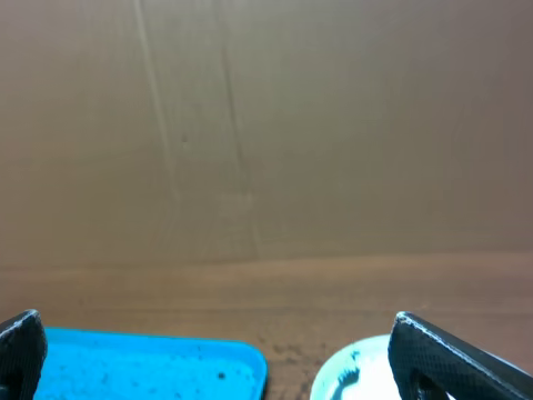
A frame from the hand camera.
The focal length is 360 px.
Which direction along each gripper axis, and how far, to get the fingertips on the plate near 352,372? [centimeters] 13.1 centimeters to the right, then 22.6 centimeters down, then 17.4 centimeters forward
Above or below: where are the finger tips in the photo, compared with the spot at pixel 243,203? below
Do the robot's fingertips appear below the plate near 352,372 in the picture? no
